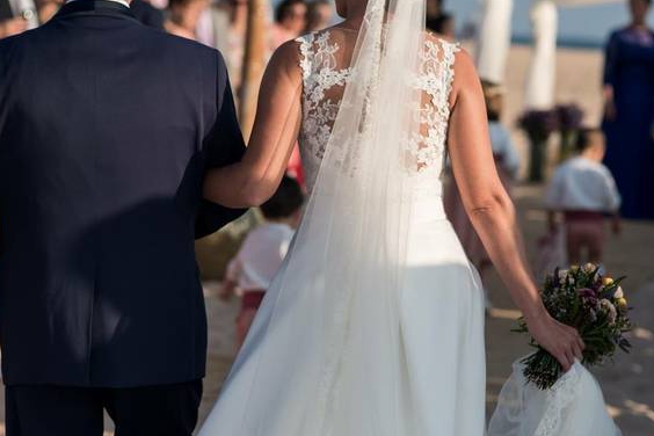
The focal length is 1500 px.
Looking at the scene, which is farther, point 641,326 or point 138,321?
point 641,326

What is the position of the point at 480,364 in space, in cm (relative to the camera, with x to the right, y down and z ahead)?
(40, 39, 394)

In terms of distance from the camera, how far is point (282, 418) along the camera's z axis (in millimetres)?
3748

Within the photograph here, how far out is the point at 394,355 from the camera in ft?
12.5

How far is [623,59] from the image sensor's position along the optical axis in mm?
15147

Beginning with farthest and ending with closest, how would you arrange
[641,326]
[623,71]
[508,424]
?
[623,71] > [641,326] > [508,424]

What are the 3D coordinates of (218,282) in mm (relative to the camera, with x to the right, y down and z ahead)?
(-724, 430, 10058)

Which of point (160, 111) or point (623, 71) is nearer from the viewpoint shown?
point (160, 111)

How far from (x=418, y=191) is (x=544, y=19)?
54.8ft

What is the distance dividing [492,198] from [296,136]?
0.55 m

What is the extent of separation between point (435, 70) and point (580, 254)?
6.81 meters

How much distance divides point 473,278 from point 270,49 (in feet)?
27.1

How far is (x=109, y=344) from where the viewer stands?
3639mm

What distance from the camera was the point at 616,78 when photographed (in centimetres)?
1529

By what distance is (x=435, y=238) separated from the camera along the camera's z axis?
13.0 ft

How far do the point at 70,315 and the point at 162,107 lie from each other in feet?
1.80

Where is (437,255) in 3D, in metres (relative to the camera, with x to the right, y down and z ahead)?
(0.29, 0.10, 3.94)

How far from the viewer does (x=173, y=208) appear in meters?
3.70

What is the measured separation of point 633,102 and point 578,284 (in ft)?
37.7

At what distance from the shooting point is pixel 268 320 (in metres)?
3.88

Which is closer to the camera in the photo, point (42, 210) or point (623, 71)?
point (42, 210)

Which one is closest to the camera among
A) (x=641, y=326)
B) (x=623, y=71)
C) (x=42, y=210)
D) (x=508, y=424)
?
(x=42, y=210)

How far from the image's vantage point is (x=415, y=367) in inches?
150
